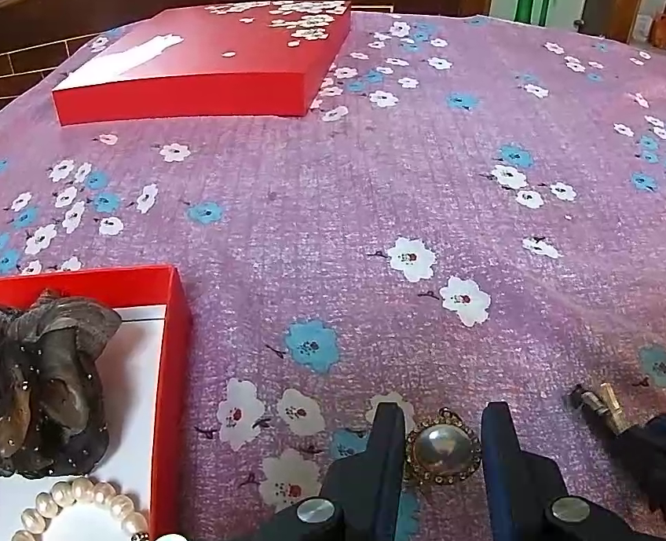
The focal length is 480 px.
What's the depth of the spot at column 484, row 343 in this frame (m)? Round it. 0.19 m
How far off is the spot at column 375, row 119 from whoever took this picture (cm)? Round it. 34 cm
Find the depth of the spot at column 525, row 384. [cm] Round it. 18 cm
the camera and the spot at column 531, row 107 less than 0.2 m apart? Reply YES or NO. NO
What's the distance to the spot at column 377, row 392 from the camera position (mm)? 181 mm
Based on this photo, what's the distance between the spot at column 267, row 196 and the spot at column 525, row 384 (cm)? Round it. 17 cm
